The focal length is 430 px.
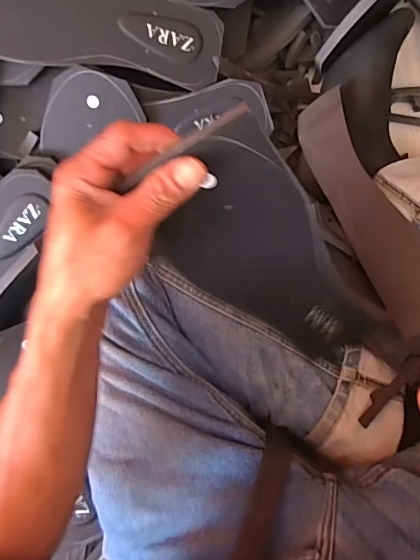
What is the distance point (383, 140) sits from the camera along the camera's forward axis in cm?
44.1

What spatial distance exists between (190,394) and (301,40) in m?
0.389

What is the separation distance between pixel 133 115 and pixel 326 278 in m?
0.250

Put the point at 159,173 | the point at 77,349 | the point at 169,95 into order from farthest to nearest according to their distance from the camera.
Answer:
the point at 169,95
the point at 77,349
the point at 159,173

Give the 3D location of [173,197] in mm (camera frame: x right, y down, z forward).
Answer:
(-20, -47, 241)

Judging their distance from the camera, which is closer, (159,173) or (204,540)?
(159,173)

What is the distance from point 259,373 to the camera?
432 mm

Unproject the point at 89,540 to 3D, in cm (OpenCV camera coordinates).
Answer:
(-13.4, 29.0, 53.2)

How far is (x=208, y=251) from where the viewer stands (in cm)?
29.8

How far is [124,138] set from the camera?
0.235 m

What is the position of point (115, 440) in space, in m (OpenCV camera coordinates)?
(-0.083, 0.141, 0.410)

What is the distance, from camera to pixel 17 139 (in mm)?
441

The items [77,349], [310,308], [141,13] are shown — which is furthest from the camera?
[141,13]

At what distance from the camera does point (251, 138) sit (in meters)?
0.232

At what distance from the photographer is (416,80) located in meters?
0.475

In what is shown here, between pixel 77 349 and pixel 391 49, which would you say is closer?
pixel 77 349

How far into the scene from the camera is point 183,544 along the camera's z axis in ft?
1.307

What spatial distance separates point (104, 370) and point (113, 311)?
53mm

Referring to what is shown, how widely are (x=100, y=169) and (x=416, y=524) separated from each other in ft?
1.236

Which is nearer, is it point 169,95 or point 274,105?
point 169,95

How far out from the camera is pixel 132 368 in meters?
0.399

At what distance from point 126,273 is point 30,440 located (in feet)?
0.412

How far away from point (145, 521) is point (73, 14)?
458mm
